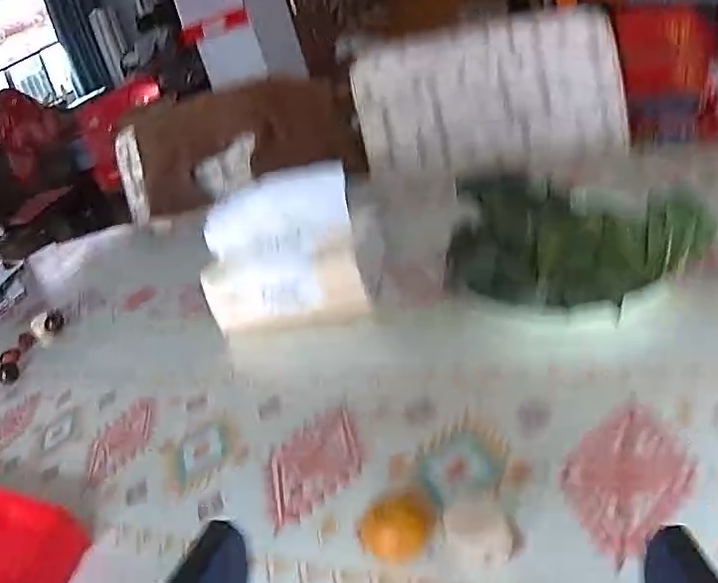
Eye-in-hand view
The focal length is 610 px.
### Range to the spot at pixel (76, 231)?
approximately 3607 mm

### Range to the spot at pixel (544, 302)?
approximately 388 mm

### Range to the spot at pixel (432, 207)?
approximately 624 mm

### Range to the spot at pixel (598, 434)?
approximately 306 mm

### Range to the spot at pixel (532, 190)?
approximately 444 mm

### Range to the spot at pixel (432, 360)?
approximately 409 mm

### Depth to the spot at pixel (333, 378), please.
approximately 427 mm

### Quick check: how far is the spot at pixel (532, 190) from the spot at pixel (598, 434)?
approximately 207 mm

